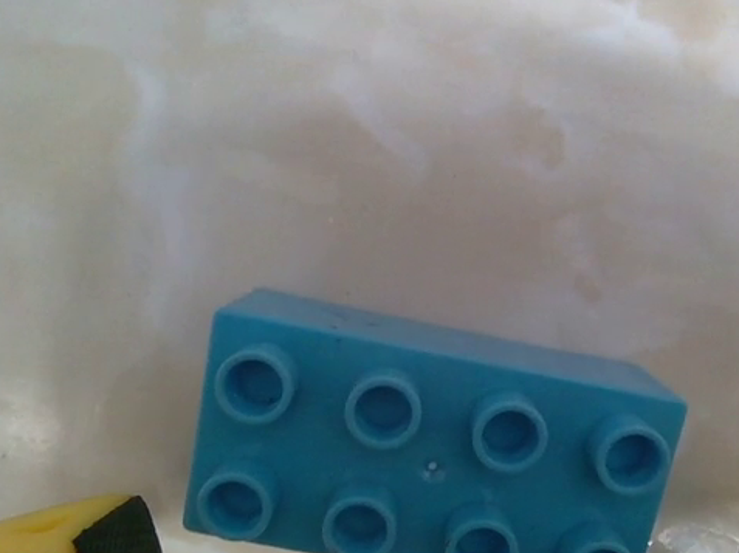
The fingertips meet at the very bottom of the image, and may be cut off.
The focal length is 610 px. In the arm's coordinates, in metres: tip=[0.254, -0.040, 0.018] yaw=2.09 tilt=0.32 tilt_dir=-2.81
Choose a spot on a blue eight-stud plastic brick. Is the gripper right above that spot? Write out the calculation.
Blue eight-stud plastic brick: pixel (363, 436)
Where the gripper would land: (445, 531)
Gap right in the image ≈ -0.011 m
Gap up in the image ≈ 0.020 m
Image right, in the arm's axes = (cos(yaw), sin(yaw)) = (cos(2.09), sin(2.09)) = (-0.496, 0.868)
Image up, in the arm's axes = (-sin(yaw), cos(yaw)) = (-0.868, -0.496)
Move = gap right × image right + gap up × image up = -0.011 × (-0.496, 0.868) + 0.020 × (-0.868, -0.496) = (-0.012, -0.019) m
Target = tip + move = (0.254, -0.040) + (-0.012, -0.019) = (0.242, -0.059) m
Distance to move = √((-0.012)² + (-0.019)²) = 0.022 m
Lined up (within 0.02 m)? 0.022 ≥ 0.02, so no
